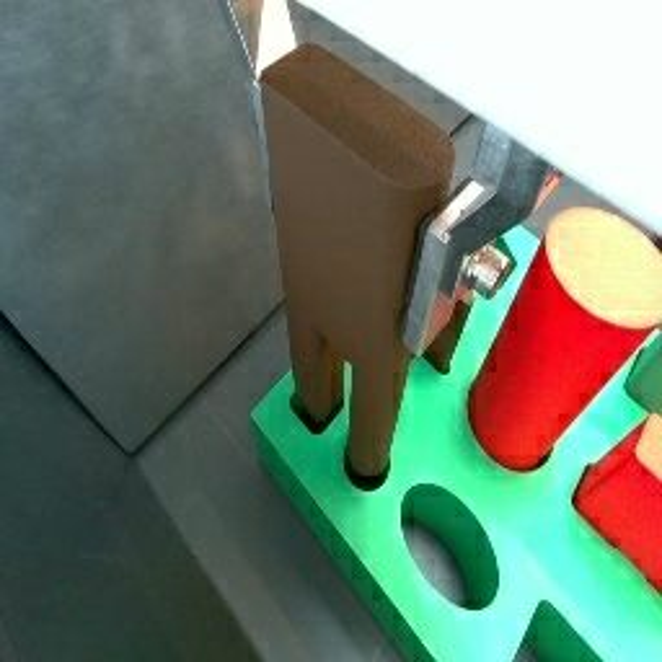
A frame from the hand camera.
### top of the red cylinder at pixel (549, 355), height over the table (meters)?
Its top is 0.147 m up.

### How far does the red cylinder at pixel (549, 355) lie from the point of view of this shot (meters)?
It's 0.172 m away.

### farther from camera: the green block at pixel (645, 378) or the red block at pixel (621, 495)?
My answer is the green block.

